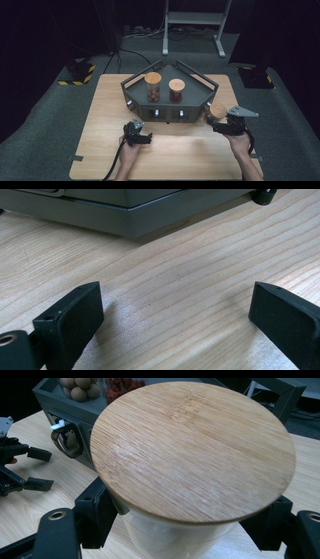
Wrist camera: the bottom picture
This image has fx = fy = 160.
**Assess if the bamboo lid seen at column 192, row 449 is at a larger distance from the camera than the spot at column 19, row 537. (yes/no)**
No.

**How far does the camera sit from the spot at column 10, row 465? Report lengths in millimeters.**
Looking through the camera, the spot at column 10, row 465 is about 360 mm away.

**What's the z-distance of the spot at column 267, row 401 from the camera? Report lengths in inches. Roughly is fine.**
From the viewpoint of this photo, the spot at column 267, row 401 is 71 in away.

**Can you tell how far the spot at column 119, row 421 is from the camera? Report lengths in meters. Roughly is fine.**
The range from the camera to the spot at column 119, row 421 is 0.07 m.

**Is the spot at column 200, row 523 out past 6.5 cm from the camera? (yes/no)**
No.

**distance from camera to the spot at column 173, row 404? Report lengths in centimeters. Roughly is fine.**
Relative to the camera, the spot at column 173, row 404 sits at a depth of 8 cm.

